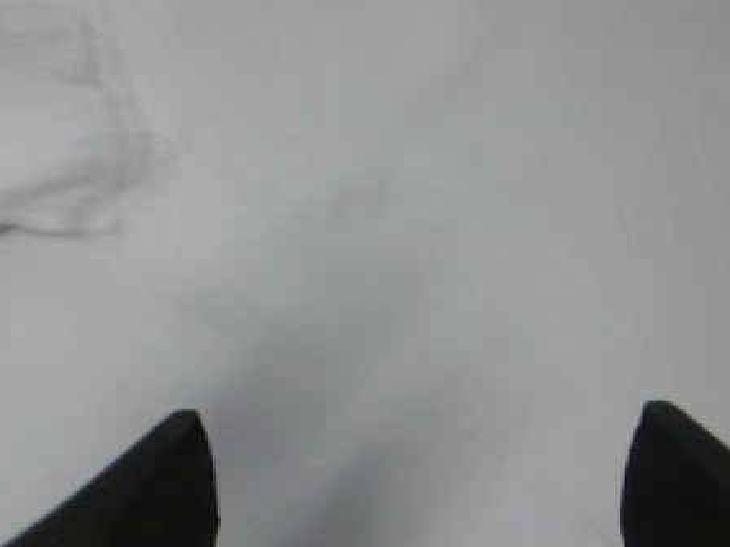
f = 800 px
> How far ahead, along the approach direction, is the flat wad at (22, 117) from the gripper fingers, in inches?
7.6 inches.
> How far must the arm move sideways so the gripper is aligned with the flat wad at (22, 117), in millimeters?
Left 139 millimeters.
